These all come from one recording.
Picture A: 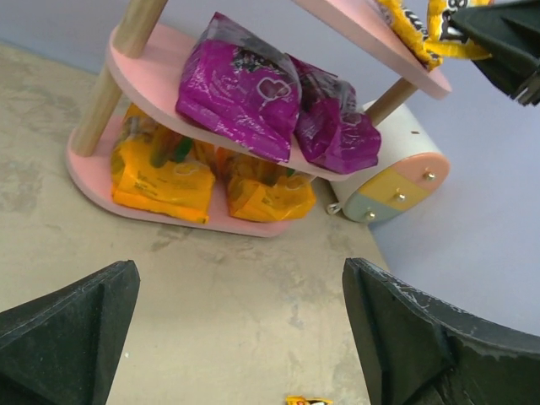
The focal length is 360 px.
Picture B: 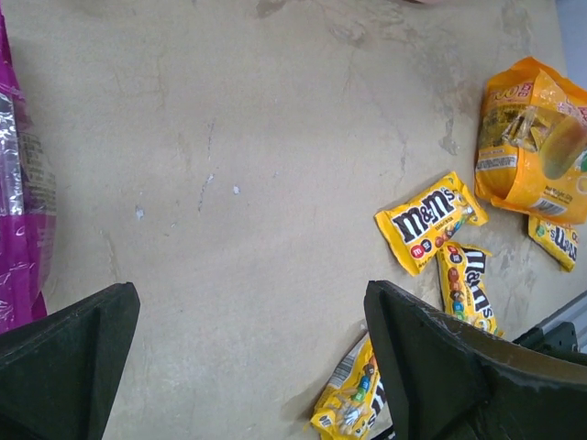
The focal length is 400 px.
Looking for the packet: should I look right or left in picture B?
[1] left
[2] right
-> [2] right
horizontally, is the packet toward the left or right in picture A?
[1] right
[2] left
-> [2] left
